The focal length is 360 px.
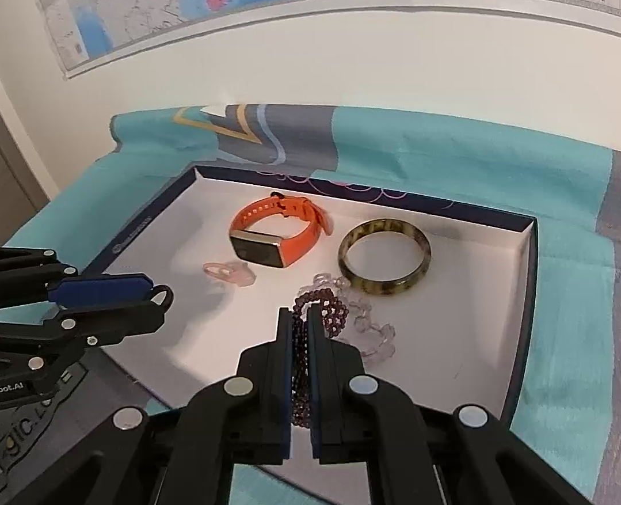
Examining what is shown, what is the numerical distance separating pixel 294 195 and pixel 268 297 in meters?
0.09

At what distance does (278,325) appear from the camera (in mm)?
111

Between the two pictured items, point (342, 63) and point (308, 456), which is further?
point (342, 63)

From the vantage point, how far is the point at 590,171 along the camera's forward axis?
0.21 metres

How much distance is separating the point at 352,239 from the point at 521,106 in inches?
6.91

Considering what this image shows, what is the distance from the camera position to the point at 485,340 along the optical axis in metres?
0.18

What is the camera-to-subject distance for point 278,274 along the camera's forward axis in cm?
24.2

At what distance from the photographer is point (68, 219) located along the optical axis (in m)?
0.38

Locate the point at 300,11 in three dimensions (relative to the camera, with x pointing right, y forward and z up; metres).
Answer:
(-0.007, 0.264, 0.215)

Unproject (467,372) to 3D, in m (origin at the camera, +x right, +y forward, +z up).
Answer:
(0.083, 0.167, -0.064)

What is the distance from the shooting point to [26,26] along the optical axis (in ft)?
1.60

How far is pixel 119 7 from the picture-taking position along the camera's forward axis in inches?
13.70

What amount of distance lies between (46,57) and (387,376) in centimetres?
88.6

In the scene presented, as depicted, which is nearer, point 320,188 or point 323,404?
point 323,404

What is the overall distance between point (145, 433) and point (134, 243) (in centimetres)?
25.1

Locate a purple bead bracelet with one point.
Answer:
[328,314]

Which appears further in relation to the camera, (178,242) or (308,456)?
(178,242)

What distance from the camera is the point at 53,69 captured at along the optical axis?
1.822 feet
